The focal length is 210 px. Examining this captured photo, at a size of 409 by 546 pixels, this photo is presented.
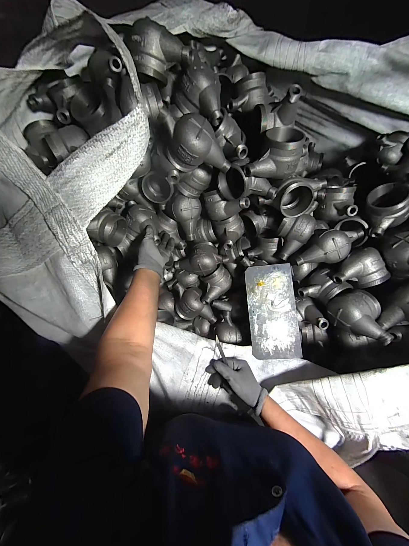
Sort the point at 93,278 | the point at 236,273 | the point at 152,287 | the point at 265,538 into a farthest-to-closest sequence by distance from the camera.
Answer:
the point at 236,273 → the point at 152,287 → the point at 93,278 → the point at 265,538

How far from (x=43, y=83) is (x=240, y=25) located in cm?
50.9

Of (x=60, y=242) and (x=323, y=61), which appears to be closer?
(x=60, y=242)

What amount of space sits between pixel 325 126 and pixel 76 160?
846 mm

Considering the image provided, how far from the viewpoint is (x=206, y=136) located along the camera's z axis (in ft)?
1.30

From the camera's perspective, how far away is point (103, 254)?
0.56 m

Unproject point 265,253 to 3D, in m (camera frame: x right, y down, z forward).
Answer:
(0.176, -0.055, 0.618)

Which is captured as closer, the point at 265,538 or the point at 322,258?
the point at 265,538

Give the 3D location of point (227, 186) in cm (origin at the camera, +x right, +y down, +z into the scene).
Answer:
(5.4, -20.9, 52.0)

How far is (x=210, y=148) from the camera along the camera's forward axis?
0.41 meters

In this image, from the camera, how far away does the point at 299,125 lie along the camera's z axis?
84.7cm

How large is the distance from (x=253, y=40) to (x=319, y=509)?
3.062 ft

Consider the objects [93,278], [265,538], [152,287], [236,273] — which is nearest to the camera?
[265,538]

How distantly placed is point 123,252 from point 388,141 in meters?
0.79

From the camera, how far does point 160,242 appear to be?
561mm

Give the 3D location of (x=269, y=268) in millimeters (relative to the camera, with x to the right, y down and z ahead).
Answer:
(175, -12, 576)

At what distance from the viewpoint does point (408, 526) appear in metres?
0.88

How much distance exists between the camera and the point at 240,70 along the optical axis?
603 mm

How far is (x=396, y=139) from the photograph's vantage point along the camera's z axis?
609 millimetres

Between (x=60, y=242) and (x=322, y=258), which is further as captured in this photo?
(x=322, y=258)

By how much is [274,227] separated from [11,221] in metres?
0.58

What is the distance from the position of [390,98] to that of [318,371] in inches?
27.62

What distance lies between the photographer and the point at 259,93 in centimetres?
51.6
